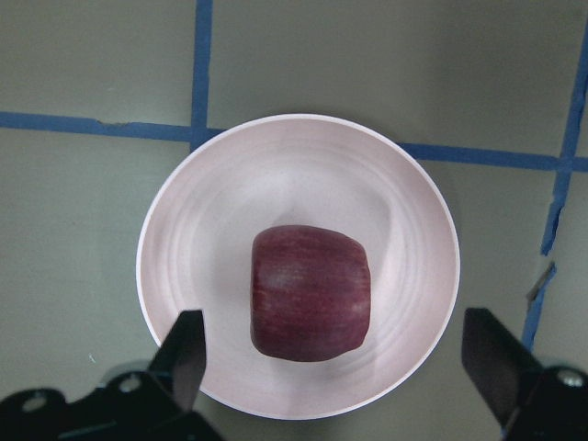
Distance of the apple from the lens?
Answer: Roughly 8.3 inches from the viewpoint.
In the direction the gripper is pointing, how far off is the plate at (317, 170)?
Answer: Estimated 4.9 inches.
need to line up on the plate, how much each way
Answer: Move 0.2 inches left and 1.8 inches up.
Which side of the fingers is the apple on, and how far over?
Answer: About 0.3 inches left.
